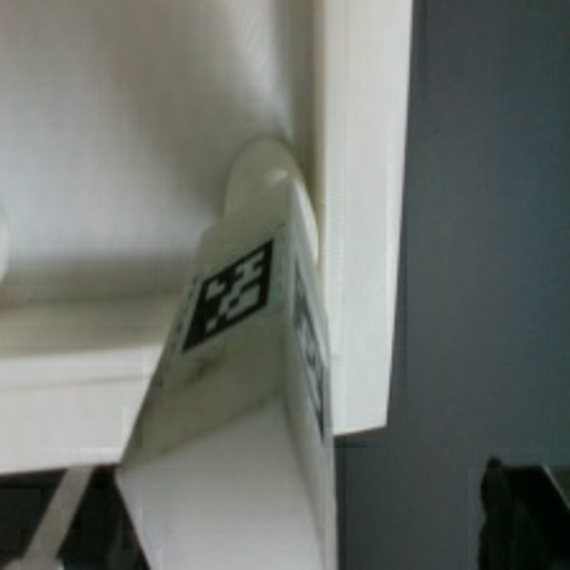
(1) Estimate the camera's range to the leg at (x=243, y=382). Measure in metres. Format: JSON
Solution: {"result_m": 0.079}
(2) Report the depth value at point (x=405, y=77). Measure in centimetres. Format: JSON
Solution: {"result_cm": 12.9}
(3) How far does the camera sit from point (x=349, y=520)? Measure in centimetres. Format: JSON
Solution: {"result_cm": 21.0}
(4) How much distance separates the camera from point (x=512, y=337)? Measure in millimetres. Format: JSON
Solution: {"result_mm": 194}
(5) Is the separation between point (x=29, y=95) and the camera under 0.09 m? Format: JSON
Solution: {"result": false}
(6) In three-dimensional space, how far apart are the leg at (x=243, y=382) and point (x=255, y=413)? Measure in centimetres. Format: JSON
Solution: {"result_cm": 0.6}
